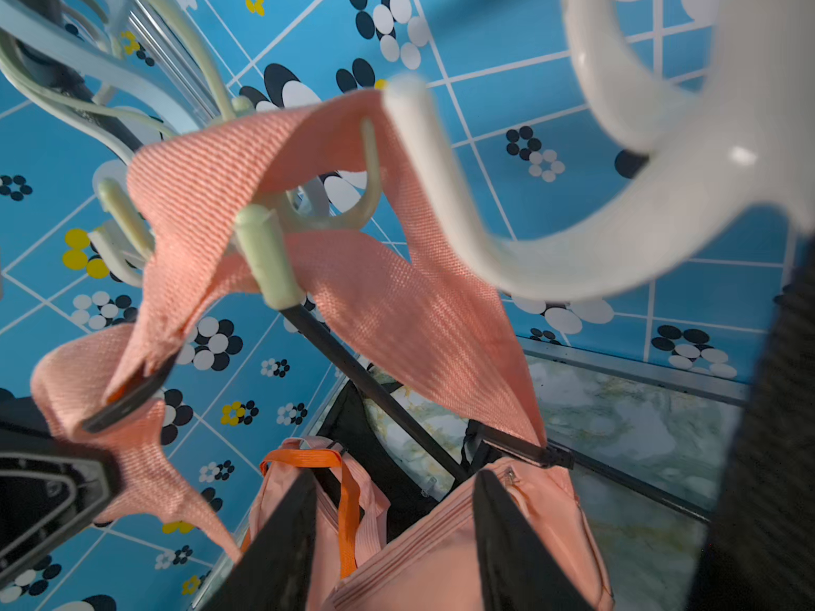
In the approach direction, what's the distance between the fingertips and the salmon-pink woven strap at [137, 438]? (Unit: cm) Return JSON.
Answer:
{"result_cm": 3.0}
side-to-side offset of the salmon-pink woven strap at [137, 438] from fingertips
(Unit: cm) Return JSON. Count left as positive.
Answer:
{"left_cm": 9.4}
